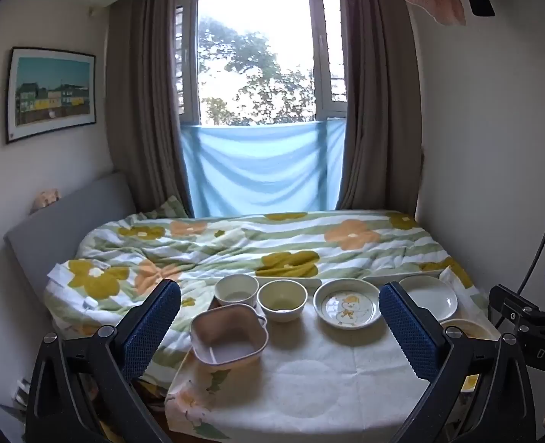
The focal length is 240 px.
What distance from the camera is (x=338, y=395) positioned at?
0.310m

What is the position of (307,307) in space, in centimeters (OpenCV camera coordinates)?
(8.2, 20.7, 53.1)

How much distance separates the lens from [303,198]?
1.693 m

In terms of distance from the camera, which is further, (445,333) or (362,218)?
(362,218)

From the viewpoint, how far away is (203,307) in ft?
2.620

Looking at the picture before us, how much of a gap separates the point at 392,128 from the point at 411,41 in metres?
0.659

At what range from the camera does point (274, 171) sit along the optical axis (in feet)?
5.336

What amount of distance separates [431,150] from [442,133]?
0.164 metres

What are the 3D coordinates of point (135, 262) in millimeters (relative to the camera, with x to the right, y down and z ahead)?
(-638, 193, 950)

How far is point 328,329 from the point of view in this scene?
1.521ft

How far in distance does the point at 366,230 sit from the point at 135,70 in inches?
71.57

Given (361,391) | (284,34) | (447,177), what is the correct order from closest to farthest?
(361,391), (447,177), (284,34)

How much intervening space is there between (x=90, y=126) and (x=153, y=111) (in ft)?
1.510

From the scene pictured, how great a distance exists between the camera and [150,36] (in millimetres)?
1049

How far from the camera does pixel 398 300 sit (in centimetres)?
8.6

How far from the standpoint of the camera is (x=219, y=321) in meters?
0.460

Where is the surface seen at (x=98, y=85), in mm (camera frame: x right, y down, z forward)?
(-1198, -904, 1060)

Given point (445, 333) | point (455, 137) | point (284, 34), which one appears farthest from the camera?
point (284, 34)

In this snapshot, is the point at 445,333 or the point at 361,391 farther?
the point at 361,391

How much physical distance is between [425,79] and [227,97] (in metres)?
1.351

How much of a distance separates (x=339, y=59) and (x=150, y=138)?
4.703 feet

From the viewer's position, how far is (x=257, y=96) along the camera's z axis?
1.468 meters

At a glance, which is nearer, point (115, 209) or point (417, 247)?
point (417, 247)
